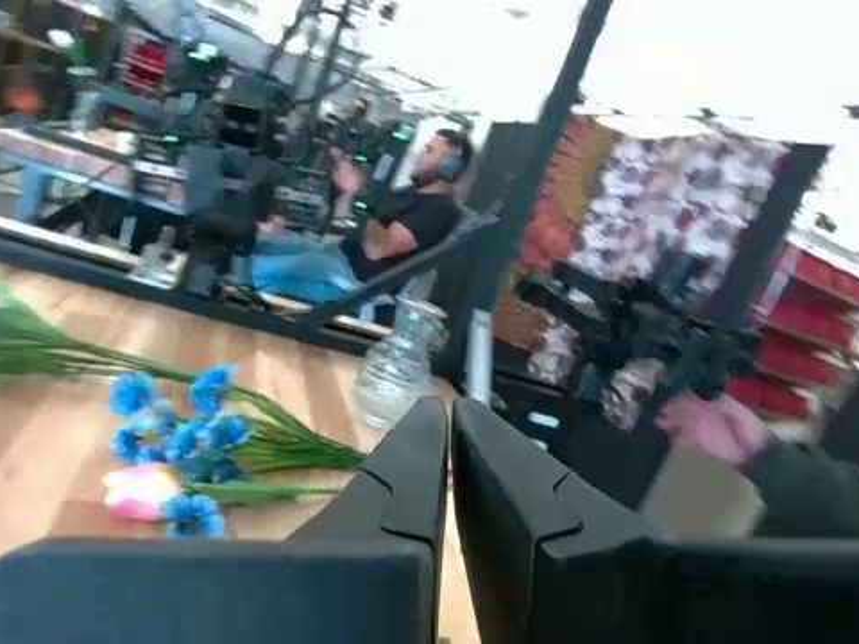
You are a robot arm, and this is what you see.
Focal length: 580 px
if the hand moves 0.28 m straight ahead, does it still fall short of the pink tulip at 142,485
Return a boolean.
false
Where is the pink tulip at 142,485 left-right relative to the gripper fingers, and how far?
left 0.174 m
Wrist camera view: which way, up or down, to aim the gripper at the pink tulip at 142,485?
down
